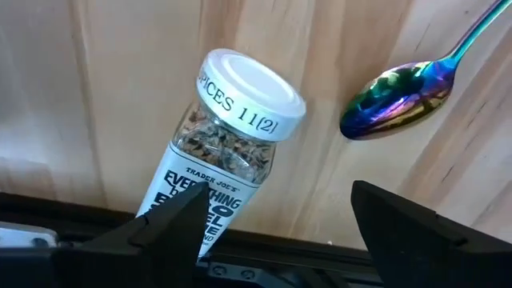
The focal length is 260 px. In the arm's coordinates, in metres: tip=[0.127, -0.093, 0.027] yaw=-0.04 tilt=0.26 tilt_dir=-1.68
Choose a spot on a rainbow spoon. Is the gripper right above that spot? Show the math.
Rainbow spoon: pixel (404, 94)
Going straight down, the gripper lands at: (277, 137)
Offset right in the picture: about 0.056 m
Offset up in the picture: about 0.029 m
Picture right, in the arm's axes = (cos(yaw), sin(yaw)) = (cos(-0.04), sin(-0.04)) = (0.999, -0.040)
Picture up, in the arm's axes = (-sin(yaw), cos(yaw)) = (0.040, 0.999)
Move = offset right * picture right + offset up * picture up = 0.056 * (0.999, -0.040) + 0.029 * (0.040, 0.999) = (0.057, 0.027) m
Target = tip + move = (0.127, -0.093) + (0.057, 0.027) = (0.184, -0.066) m
Distance to move = sqrt(0.057^2 + 0.027^2) = 0.063 m
Lined up (within 0.02 m)? 0.063 >= 0.02, so no
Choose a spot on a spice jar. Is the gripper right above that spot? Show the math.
Spice jar: pixel (246, 113)
Going straight down, the gripper lands at: (277, 137)
Offset right in the picture: about -0.014 m
Offset up in the picture: about 0.034 m
Picture right, in the arm's axes = (cos(yaw), sin(yaw)) = (cos(-0.04), sin(-0.04)) = (0.999, -0.040)
Picture up, in the arm's axes = (-sin(yaw), cos(yaw)) = (0.040, 0.999)
Move = offset right * picture right + offset up * picture up = -0.014 * (0.999, -0.040) + 0.034 * (0.040, 0.999) = (-0.013, 0.035) m
Target = tip + move = (0.127, -0.093) + (-0.013, 0.035) = (0.114, -0.058) m
Distance to move = sqrt((-0.013)^2 + 0.035^2) = 0.037 m
Lined up (within 0.02 m)? 0.037 >= 0.02, so no
